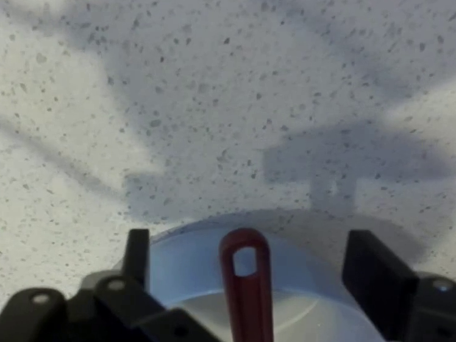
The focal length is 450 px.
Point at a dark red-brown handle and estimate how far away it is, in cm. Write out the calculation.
Location: (247, 288)
Endpoints: (224, 290), (270, 287)
Span in the image = √((270 - 224)² + (290 - 287)²) = 46 px
Real span ≈ 1.9 cm
Distance from the camera = focal length · real span / span in the image = 450 · 1.9 / 46 = 18.6 cm
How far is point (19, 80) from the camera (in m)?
0.20
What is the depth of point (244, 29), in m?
0.19
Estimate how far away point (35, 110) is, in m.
0.20
